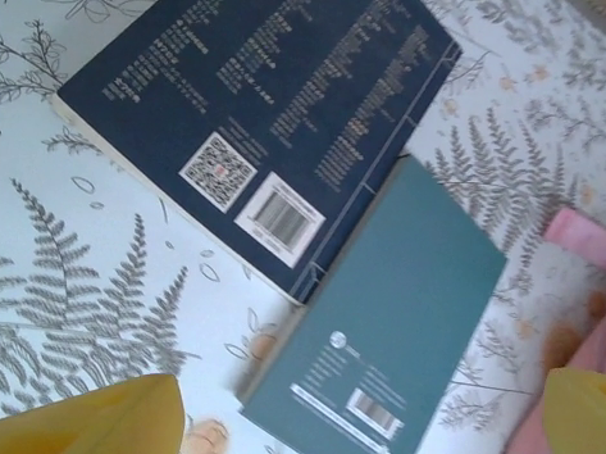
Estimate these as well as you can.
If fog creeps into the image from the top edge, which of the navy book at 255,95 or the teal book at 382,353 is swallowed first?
the navy book
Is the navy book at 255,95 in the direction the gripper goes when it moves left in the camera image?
yes
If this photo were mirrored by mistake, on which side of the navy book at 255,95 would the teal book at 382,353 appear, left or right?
left
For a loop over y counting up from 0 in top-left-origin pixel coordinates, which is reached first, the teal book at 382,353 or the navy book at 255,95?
the navy book
